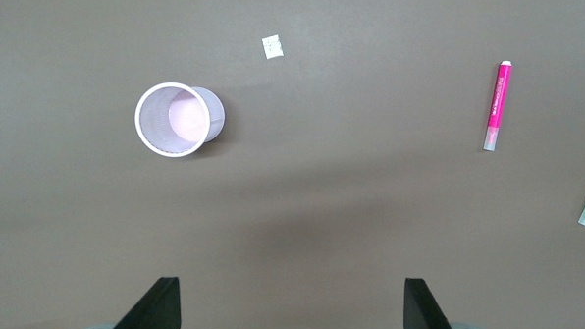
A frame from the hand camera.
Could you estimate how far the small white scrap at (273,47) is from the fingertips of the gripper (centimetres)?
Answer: 42.6 cm
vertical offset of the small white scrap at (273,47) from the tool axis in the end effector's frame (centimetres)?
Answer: up by 16.3 cm
